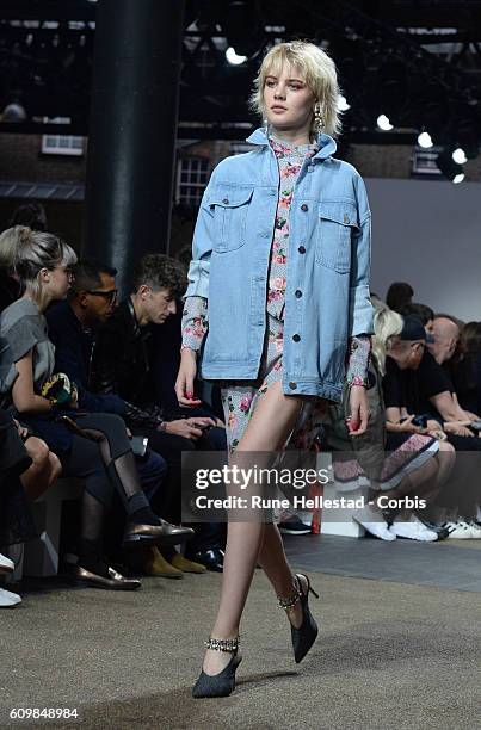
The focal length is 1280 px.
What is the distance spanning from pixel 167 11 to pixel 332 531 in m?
3.01

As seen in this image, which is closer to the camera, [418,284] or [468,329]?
[468,329]

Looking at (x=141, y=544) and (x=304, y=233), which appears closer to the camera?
(x=304, y=233)

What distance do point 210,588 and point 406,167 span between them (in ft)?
90.5

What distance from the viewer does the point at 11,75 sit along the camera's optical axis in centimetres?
1603

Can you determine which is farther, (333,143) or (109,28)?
(109,28)

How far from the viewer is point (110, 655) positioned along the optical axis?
354 centimetres

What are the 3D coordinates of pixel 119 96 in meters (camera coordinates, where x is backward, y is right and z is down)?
(-6.96, -0.65, -1.46)

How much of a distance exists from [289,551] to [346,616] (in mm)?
1876

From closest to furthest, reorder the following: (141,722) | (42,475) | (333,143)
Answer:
(141,722) < (333,143) < (42,475)

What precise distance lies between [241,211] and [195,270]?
0.63 ft

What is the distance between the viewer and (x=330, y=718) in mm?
2902

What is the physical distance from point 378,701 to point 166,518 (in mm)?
2493

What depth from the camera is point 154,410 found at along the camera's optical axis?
18.9 feet

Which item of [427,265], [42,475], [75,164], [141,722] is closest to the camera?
[141,722]

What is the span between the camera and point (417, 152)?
31.8 m

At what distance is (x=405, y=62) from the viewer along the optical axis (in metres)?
14.1

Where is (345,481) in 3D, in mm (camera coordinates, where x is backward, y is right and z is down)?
(-7223, 590, 654)

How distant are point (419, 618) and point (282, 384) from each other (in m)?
1.72

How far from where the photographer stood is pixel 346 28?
13.5 m

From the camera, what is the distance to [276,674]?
132 inches

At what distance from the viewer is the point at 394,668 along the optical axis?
11.6ft

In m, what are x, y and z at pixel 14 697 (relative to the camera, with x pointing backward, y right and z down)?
(-2.94, -0.52, 0.76)
